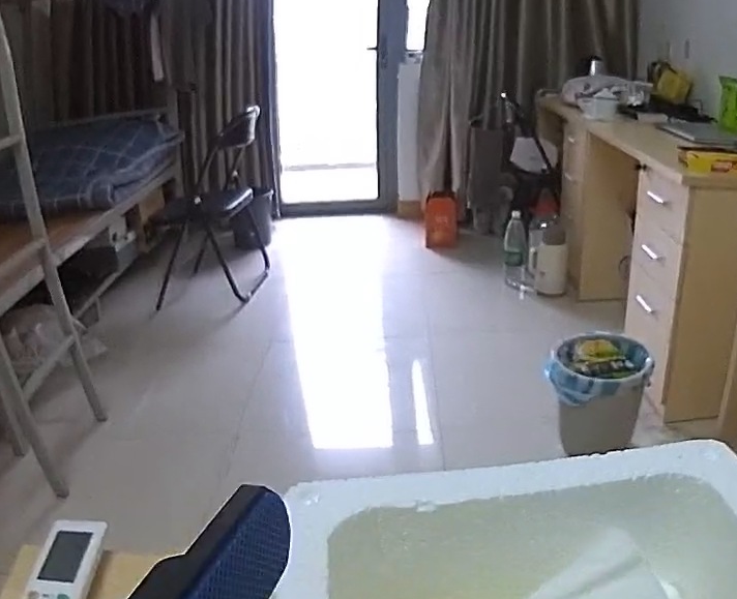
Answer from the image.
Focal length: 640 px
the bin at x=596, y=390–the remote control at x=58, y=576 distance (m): 1.3
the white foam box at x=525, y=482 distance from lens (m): 0.2
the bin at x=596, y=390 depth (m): 1.5
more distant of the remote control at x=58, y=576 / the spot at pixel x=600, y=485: remote control at x=58, y=576
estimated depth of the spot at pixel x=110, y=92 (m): 3.4
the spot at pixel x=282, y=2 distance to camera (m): 3.3
